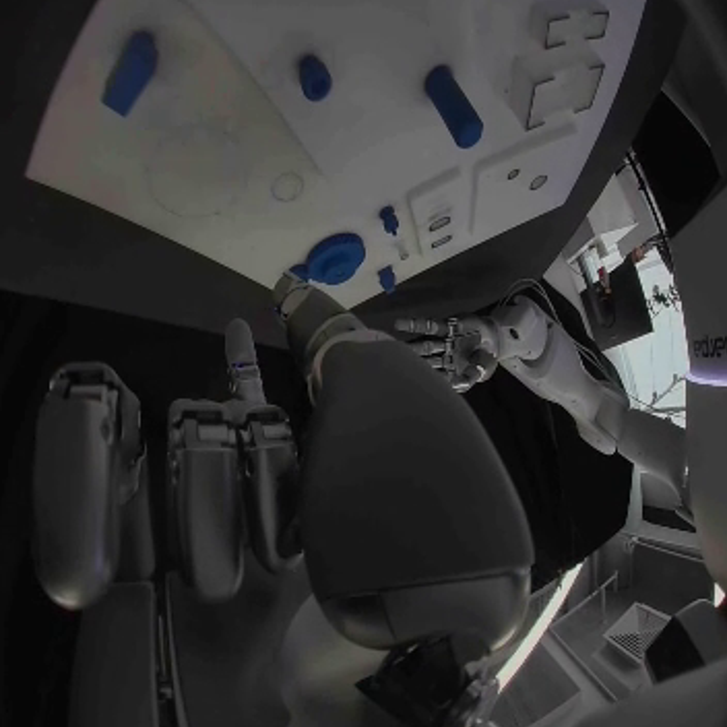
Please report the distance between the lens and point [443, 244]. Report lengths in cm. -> Looks like 32.5 centimetres.
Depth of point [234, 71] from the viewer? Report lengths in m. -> 0.092 metres from the camera.
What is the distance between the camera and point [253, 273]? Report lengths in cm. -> Approximately 24.6 centimetres.
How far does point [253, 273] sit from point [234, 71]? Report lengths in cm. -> Straight line: 16.7 centimetres.
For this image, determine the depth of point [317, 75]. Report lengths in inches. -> About 3.6 inches.
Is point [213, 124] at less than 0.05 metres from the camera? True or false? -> False
